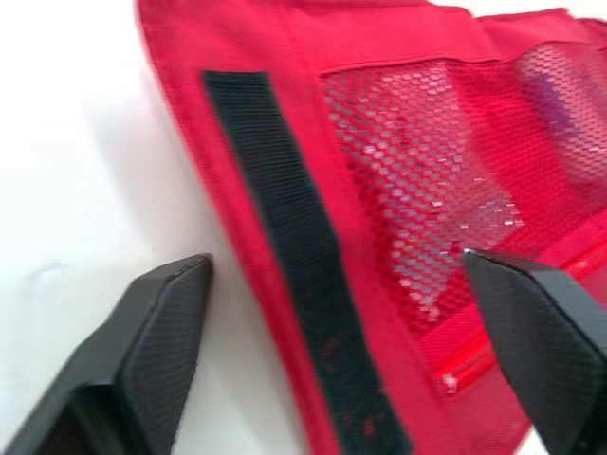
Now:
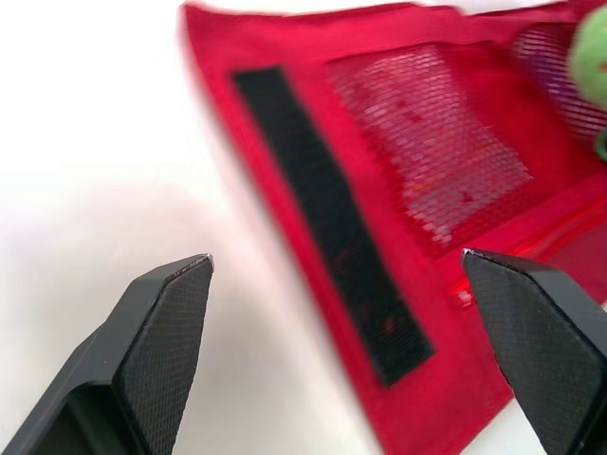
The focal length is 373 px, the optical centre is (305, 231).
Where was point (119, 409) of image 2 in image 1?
on the gripper
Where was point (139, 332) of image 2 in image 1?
on the gripper
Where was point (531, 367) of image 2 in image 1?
on the gripper
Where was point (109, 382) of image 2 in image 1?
on the gripper
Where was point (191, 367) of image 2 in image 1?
on the gripper
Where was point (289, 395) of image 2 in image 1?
out of view
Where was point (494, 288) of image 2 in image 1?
on the gripper
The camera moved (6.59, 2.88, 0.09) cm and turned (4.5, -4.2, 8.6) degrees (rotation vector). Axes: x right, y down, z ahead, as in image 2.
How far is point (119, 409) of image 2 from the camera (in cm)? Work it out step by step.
In image 1: it moves with the camera, so can't triangulate
Depth ≈ 5.7 cm
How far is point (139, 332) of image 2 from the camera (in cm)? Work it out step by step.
In image 1: it moves with the camera, so can't triangulate
Depth ≈ 6.3 cm
